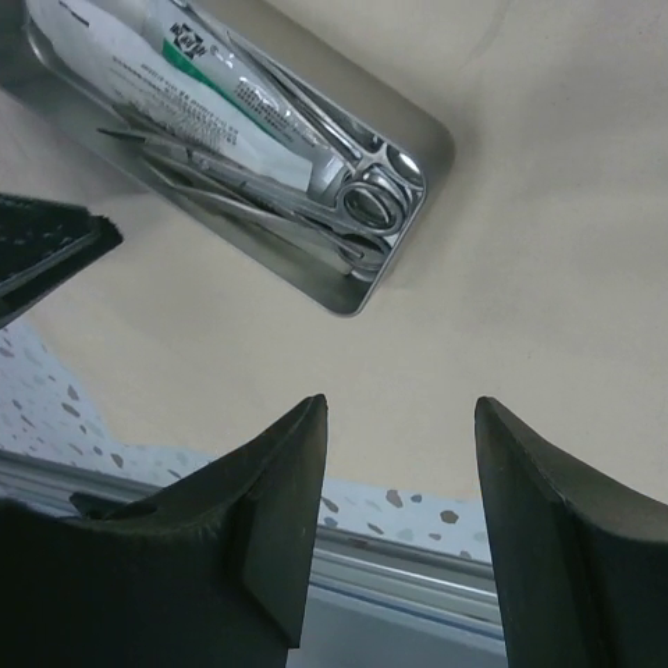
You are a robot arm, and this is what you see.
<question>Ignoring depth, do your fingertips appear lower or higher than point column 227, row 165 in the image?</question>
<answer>lower</answer>
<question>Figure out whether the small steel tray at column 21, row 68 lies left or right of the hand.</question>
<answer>left</answer>
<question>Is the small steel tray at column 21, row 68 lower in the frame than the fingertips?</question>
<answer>no</answer>
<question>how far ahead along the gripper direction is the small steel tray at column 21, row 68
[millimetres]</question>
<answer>169 millimeters</answer>
